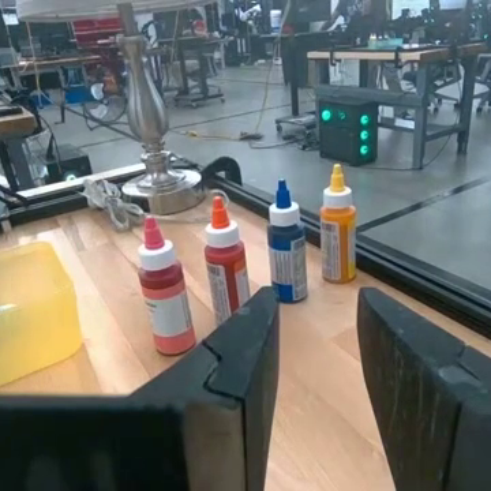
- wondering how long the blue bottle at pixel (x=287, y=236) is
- 117 mm
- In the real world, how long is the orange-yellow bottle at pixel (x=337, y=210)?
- 122 mm
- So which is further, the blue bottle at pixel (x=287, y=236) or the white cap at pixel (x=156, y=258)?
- The blue bottle
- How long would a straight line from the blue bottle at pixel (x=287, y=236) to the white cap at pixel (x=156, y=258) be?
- 123 mm
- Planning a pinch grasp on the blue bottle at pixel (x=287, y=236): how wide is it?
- 33 mm
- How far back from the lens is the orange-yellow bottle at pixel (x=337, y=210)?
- 427 mm
